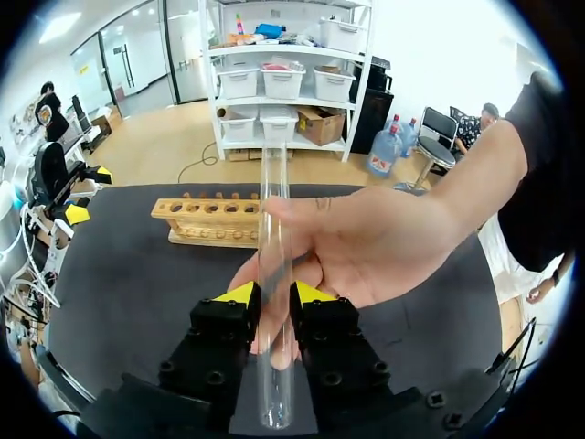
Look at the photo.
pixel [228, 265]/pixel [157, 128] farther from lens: pixel [157, 128]
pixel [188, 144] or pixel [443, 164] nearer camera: pixel [443, 164]
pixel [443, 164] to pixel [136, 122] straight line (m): 4.17
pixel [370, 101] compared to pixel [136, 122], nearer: pixel [370, 101]
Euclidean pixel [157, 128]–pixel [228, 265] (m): 2.85
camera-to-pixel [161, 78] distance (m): 2.96
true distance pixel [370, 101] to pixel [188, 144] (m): 1.88
